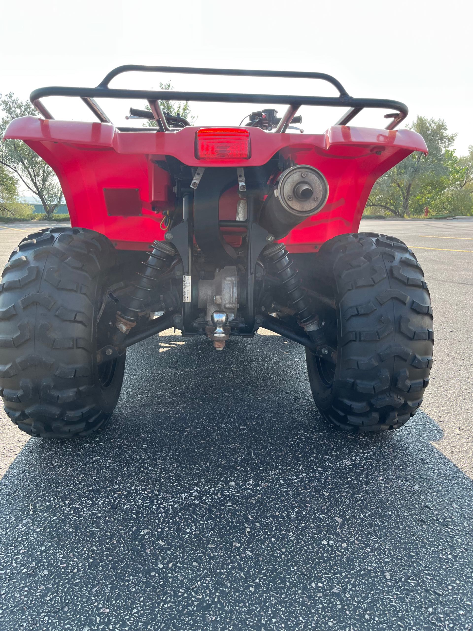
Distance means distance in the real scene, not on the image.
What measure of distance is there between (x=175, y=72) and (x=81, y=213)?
98 centimetres

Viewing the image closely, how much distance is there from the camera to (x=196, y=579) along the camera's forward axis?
1.38m

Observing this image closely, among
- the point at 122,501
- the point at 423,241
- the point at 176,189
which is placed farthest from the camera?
the point at 423,241

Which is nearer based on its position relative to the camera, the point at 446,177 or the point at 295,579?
the point at 295,579

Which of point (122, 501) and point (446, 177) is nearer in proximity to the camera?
point (122, 501)

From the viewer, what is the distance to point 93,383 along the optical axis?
6.52 feet

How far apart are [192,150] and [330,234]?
1.27 m

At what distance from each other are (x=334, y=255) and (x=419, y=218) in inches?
1424

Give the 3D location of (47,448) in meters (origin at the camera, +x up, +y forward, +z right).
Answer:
(-0.67, 2.12, -0.96)

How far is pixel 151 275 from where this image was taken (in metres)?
2.17

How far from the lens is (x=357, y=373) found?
193 cm

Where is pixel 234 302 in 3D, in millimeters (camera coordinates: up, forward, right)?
(67, 2119, -11)

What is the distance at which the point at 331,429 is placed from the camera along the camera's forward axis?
2322 mm

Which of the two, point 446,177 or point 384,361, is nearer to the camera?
point 384,361

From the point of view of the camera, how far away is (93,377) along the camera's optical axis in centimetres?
197

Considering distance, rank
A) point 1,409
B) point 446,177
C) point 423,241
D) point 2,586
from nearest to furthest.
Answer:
point 2,586 < point 1,409 < point 423,241 < point 446,177

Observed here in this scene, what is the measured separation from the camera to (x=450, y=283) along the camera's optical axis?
271 inches

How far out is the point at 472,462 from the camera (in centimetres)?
206

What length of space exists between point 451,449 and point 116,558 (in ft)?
5.59

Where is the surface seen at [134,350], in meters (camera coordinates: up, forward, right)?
(-0.31, 3.75, -0.91)

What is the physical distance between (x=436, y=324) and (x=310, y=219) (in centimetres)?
269

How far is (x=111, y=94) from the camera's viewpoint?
1641 millimetres

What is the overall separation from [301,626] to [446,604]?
1.52ft
